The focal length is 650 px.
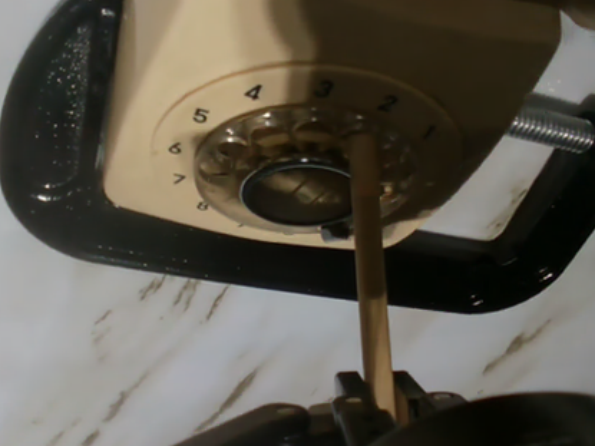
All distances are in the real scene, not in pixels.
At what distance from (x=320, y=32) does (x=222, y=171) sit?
0.220 ft

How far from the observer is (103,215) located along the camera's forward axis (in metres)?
0.307

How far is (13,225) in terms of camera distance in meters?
0.316

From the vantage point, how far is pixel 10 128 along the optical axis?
10.67 inches

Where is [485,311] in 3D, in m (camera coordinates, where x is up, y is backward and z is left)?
(-0.052, -0.385, -0.110)

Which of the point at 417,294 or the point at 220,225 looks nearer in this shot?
the point at 220,225

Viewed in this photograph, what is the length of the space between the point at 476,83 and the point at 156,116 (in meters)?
0.100

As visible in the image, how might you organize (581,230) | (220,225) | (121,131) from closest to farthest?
(121,131), (220,225), (581,230)

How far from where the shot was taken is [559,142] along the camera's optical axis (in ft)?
1.020

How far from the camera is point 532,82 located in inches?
8.06

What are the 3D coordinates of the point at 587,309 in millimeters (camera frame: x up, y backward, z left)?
(-53, -412, -179)

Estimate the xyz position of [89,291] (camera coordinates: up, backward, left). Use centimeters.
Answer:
(-3.7, -34.6, 11.3)

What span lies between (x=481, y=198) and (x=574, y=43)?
86 mm

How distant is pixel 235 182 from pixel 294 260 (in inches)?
4.71

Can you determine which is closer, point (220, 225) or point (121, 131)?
point (121, 131)

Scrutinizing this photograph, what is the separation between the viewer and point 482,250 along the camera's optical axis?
36.6cm

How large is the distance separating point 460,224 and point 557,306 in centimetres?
9.8

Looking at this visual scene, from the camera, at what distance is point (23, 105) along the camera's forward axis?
26.6 cm

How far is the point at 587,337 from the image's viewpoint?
0.427m

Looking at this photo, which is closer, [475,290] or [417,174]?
[417,174]

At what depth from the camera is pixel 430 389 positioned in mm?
435

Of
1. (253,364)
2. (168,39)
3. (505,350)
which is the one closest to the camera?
(168,39)

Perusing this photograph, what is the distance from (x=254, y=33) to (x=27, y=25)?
5.12 inches
